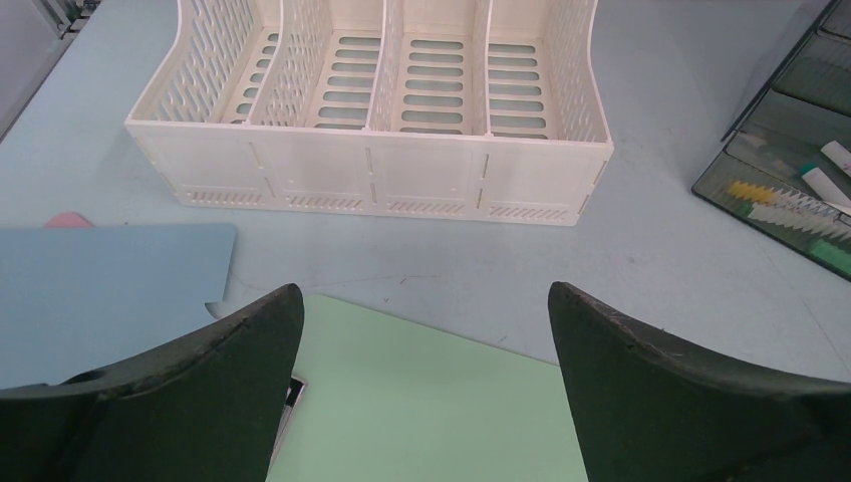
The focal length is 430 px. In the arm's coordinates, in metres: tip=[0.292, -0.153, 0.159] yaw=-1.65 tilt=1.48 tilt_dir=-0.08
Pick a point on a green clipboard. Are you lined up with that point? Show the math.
Green clipboard: at (432, 403)
Spot straight below the gripper: (418, 404)
Offset right in the picture ≈ 0.008 m
Offset up in the picture ≈ 0.001 m
Picture right, in the arm's axes = (cos(yaw), sin(yaw)) = (cos(-1.65), sin(-1.65)) = (-0.079, -0.997)
Picture up, in the arm's axes = (-sin(yaw), cos(yaw)) = (0.997, -0.079)
Move = offset right × picture right + offset up × picture up = 0.008 × (-0.079, -0.997) + 0.001 × (0.997, -0.079) = (0.000, -0.008) m
Goal = tip + move = (0.292, -0.153) + (0.000, -0.008) = (0.292, -0.161) m
Length of the move = √(0.000² + (-0.008)²) = 0.008 m
Lined up (within 0.02 m)? 0.008 < 0.02, so yes
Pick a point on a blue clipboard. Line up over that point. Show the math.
Blue clipboard: at (101, 291)
Spot straight below the gripper: (418, 404)
Offset right in the picture ≈ -0.231 m
Offset up in the picture ≈ 0.075 m
Picture right, in the arm's axes = (cos(yaw), sin(yaw)) = (cos(-1.65), sin(-1.65)) = (-0.079, -0.997)
Picture up, in the arm's axes = (-sin(yaw), cos(yaw)) = (0.997, -0.079)
Move = offset right × picture right + offset up × picture up = -0.231 × (-0.079, -0.997) + 0.075 × (0.997, -0.079) = (0.093, 0.224) m
Goal = tip + move = (0.292, -0.153) + (0.093, 0.224) = (0.385, 0.071) m
Length of the move = √(0.093² + 0.224²) = 0.243 m
Lined up already (within 0.02 m)? 0.243 ≥ 0.02, so no
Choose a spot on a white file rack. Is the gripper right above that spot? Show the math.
White file rack: at (372, 166)
Spot straight below the gripper: (418, 404)
Offset right in the picture ≈ -0.034 m
Offset up in the picture ≈ 0.144 m
Picture right, in the arm's axes = (cos(yaw), sin(yaw)) = (cos(-1.65), sin(-1.65)) = (-0.079, -0.997)
Picture up, in the arm's axes = (-sin(yaw), cos(yaw)) = (0.997, -0.079)
Move = offset right × picture right + offset up × picture up = -0.034 × (-0.079, -0.997) + 0.144 × (0.997, -0.079) = (0.146, 0.023) m
Goal = tip + move = (0.292, -0.153) + (0.146, 0.023) = (0.438, -0.130) m
Length of the move = √(0.146² + 0.023²) = 0.148 m
Lined up (within 0.02 m)? 0.148 ≥ 0.02, so no
